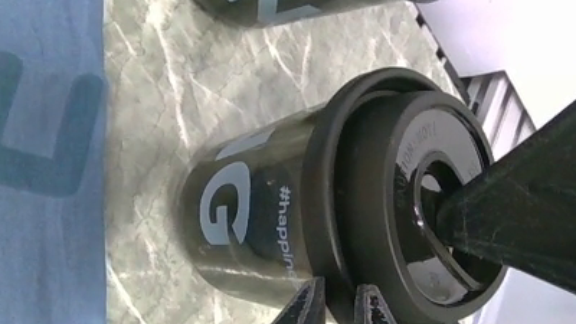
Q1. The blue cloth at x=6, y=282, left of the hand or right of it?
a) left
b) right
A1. a

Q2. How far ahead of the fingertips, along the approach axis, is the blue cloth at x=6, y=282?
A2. 0.6 in.

